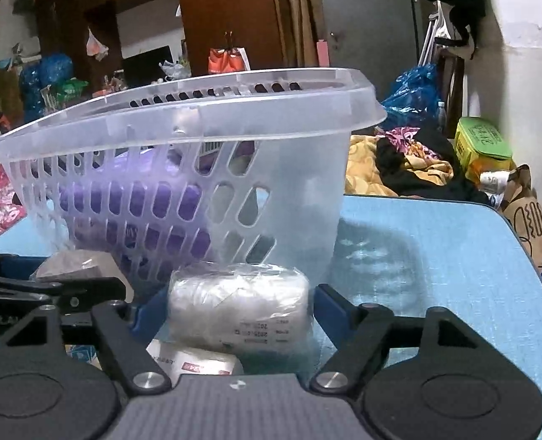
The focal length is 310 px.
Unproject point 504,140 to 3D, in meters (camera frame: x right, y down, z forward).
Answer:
(0.840, -0.271, 0.859)

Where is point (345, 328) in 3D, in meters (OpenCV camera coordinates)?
(0.026, 0.036, 0.099)

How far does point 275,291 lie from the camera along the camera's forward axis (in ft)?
0.408

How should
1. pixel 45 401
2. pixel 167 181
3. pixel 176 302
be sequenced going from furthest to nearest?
pixel 167 181 > pixel 176 302 > pixel 45 401

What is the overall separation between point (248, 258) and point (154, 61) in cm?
307.7

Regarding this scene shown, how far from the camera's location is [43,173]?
0.548ft

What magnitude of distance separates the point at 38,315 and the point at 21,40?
13.686 feet

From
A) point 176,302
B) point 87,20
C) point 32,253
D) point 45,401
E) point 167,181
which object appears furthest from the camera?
point 87,20

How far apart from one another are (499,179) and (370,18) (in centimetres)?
197.2

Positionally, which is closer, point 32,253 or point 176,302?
point 176,302

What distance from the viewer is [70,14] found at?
86.29 inches

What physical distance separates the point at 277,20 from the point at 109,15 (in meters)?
2.013

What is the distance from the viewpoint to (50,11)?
7.166ft

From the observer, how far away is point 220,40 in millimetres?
2162

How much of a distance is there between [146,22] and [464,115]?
302.3 centimetres

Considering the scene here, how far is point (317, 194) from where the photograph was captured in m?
0.150

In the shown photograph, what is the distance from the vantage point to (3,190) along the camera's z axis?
3.872 ft

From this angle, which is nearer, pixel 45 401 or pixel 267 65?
pixel 45 401

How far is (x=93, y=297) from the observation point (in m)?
0.144

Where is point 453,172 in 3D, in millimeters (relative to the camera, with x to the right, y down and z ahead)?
(615, -153, 912)

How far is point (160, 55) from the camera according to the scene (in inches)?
100.86

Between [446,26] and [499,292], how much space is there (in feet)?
4.187
